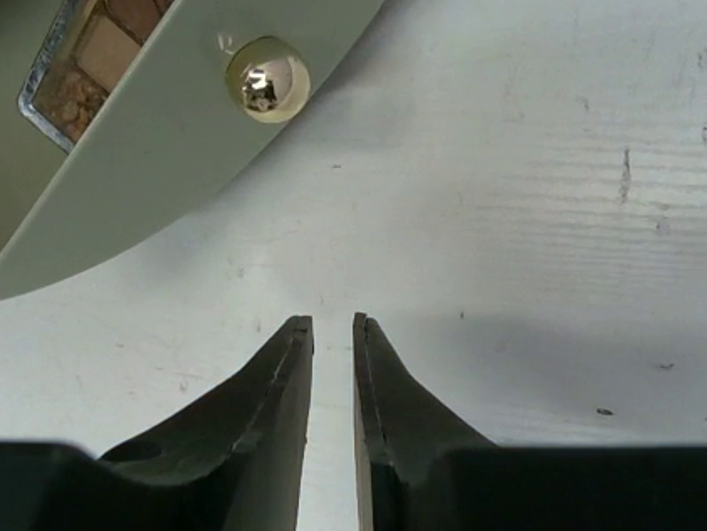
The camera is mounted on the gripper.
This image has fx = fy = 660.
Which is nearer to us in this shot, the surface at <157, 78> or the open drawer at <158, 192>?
Between the open drawer at <158, 192> and the surface at <157, 78>, the nearer to the camera turns out to be the surface at <157, 78>.
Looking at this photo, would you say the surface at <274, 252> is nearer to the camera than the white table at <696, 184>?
no
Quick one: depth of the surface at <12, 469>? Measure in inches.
Relative to the camera, the surface at <12, 469> sits at a depth of 1.3 in.
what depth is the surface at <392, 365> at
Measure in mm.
In this image, the depth of the surface at <392, 365> is roughly 113 mm.
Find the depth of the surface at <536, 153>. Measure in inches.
From the lens, the surface at <536, 153> is about 7.8 in away.
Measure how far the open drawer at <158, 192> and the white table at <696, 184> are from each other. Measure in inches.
The white table at <696, 184> lies at a distance from the open drawer at <158, 192> of about 6.1 in.
